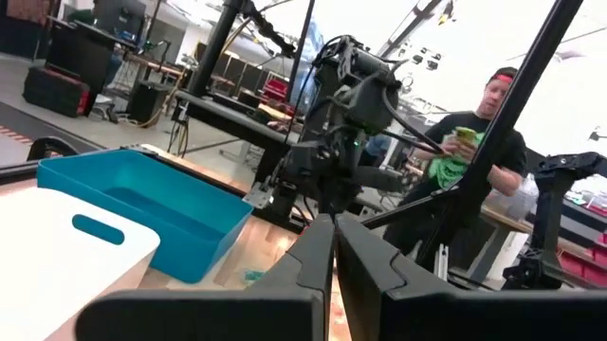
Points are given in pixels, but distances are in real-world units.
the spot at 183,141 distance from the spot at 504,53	149in
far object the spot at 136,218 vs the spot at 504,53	The spot at 504,53
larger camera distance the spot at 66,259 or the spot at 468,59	The spot at 468,59
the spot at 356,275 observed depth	3in
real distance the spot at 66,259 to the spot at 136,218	3in
